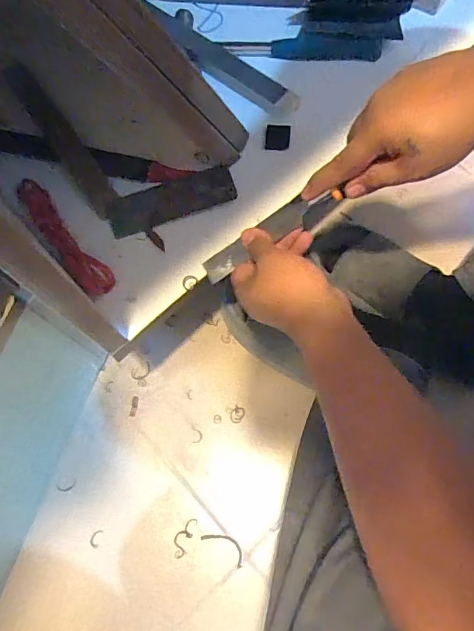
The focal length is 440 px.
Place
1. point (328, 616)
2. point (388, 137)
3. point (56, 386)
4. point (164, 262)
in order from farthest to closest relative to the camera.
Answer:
point (56, 386) → point (164, 262) → point (388, 137) → point (328, 616)

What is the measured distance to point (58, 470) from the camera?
1.775 ft

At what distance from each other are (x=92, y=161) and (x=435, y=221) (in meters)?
0.55

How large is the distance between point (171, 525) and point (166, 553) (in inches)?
1.17

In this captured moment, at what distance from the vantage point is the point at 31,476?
0.54 m

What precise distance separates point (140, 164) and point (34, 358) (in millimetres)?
291

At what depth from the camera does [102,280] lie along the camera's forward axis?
0.43 meters

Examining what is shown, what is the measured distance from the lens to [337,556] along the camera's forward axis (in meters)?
0.31

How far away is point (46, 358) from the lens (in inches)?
22.69

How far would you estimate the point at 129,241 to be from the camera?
45.8cm

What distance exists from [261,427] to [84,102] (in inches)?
16.87

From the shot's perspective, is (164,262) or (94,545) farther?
(94,545)

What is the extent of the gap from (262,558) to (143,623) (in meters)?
0.15

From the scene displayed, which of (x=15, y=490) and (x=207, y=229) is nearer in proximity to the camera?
(x=207, y=229)

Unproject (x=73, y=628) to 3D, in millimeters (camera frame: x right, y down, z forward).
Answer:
(-181, 348, 486)

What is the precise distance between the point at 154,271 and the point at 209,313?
16.8 cm

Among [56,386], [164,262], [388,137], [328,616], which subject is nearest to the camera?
[328,616]

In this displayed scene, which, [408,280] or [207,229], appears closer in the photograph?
[207,229]

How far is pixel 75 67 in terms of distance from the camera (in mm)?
471

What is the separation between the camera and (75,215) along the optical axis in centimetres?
46.4

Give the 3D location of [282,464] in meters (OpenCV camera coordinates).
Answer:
(0.055, 0.182, 0.534)

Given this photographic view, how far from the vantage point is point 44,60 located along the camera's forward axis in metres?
0.48

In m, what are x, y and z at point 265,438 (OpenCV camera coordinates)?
(0.035, 0.154, 0.545)
